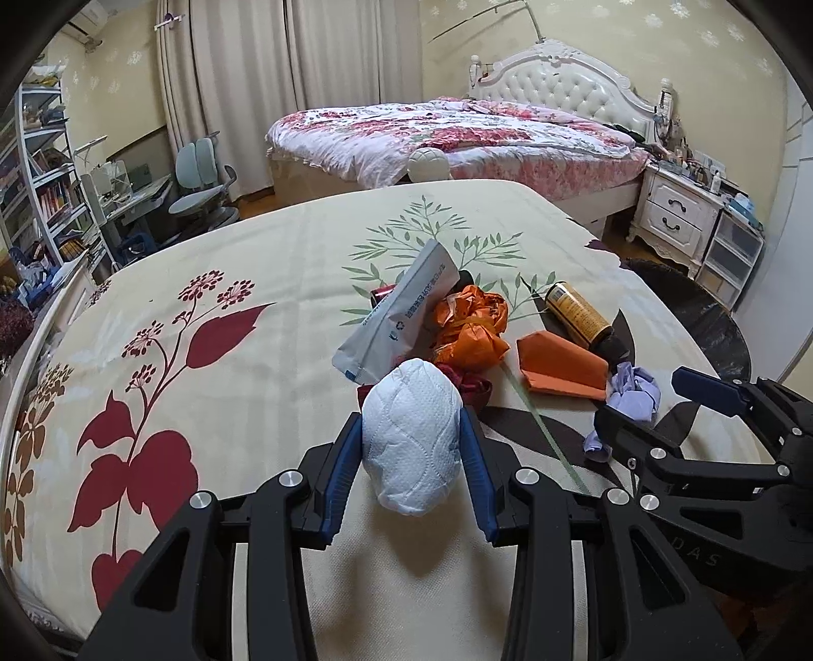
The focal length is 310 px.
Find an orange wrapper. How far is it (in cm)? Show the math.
Pixel: (472, 318)
Edge pixels: (441, 328), (505, 328)
Size in the image = 505 − 441 = 64 px
Actual size ≈ 3.6 cm
Distance from the camera = focal length × actual size ÷ size in the image = 310 × 3.6 ÷ 64 = 17.4 cm
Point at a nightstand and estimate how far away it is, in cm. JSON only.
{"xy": [664, 228], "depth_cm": 129.8}
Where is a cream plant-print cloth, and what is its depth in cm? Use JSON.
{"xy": [201, 352], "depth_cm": 20.6}
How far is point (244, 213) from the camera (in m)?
2.19
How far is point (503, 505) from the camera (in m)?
0.07
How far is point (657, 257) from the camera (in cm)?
145.4
